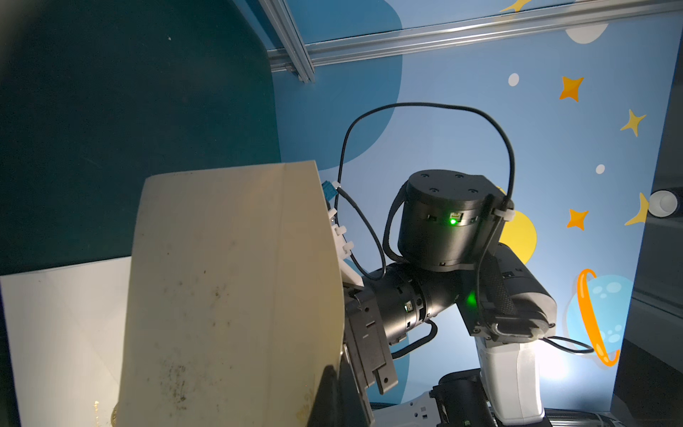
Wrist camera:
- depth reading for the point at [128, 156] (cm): 20.4
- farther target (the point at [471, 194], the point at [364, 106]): point at [364, 106]
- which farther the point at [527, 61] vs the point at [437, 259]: point at [527, 61]
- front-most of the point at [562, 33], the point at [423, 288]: point at [423, 288]
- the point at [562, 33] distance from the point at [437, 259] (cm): 72.5
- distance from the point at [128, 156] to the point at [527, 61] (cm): 79.0
